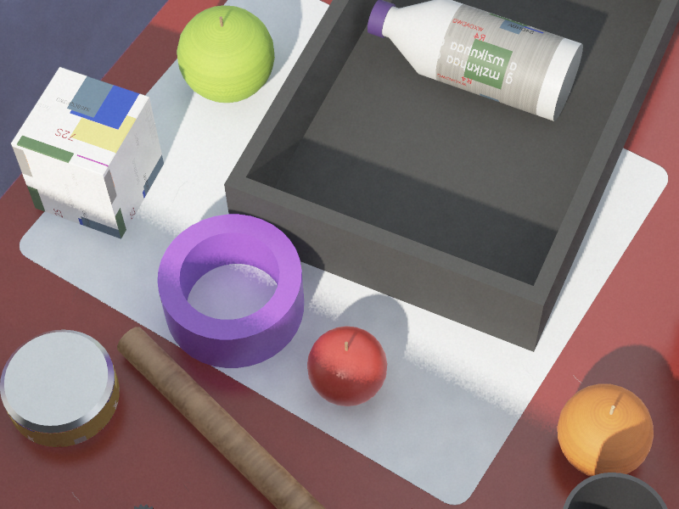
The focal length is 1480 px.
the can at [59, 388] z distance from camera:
43.0 inches
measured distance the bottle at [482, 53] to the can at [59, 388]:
17.0 inches
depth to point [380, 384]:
43.0 inches
